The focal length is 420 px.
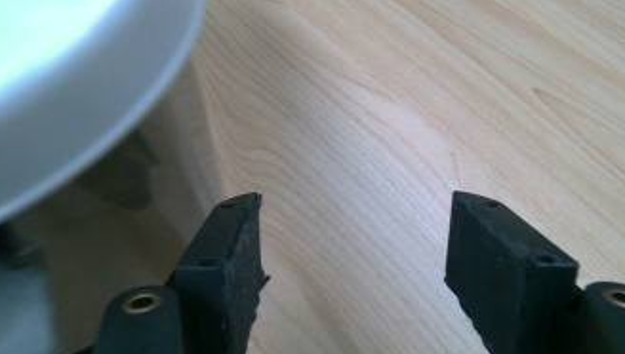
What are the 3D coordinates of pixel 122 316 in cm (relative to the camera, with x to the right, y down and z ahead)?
(-2.9, 2.1, 6.2)

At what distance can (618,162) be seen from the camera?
0.183m

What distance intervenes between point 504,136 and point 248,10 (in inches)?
7.03

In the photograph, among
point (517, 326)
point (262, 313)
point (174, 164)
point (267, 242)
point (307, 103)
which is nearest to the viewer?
point (517, 326)

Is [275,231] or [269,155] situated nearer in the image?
[275,231]

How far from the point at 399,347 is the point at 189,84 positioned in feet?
0.572

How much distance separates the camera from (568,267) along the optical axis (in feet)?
0.219

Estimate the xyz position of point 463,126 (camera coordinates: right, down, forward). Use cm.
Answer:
(7.4, -2.5, 20.3)

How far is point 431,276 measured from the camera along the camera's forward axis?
16.0 centimetres

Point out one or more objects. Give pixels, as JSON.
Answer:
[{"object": "rounded white lid", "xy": [33, 80]}]

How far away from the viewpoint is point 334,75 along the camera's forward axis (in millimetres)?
232

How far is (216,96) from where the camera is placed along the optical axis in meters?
0.231

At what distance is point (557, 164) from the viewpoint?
0.608 ft

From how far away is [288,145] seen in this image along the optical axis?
206 mm

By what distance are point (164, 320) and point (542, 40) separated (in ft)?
0.815

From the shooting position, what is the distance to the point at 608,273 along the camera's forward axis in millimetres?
155

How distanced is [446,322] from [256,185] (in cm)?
10.1

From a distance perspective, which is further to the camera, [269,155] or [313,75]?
[313,75]
